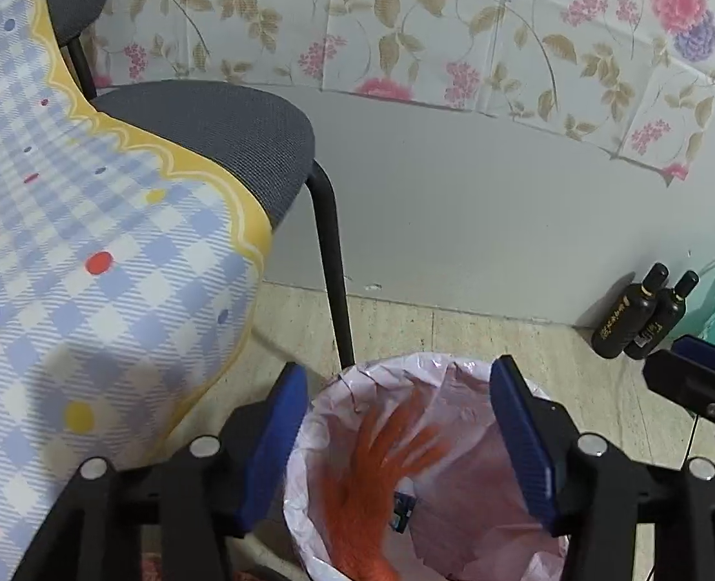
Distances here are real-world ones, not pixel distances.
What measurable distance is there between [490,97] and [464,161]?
0.109m

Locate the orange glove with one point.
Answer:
[380, 490]

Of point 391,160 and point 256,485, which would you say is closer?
point 256,485

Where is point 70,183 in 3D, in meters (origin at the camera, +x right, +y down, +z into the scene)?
(-0.208, -0.073, 0.223)

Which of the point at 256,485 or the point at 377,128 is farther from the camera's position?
the point at 377,128

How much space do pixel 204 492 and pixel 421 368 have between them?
1.059 feet

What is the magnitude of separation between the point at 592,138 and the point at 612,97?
0.073 metres

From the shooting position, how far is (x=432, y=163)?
22.25 inches

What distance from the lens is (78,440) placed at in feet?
0.451

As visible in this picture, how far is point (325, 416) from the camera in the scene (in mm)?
334

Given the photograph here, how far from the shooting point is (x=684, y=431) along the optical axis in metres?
0.611

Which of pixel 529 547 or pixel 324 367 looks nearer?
pixel 529 547

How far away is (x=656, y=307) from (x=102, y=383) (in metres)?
0.870

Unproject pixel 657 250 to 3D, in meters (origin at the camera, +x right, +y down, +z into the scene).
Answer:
(0.568, -0.072, 0.599)

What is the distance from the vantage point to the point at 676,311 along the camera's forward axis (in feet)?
1.983

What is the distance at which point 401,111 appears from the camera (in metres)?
0.512

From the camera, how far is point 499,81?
1.493 feet

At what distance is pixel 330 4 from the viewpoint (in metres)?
0.412
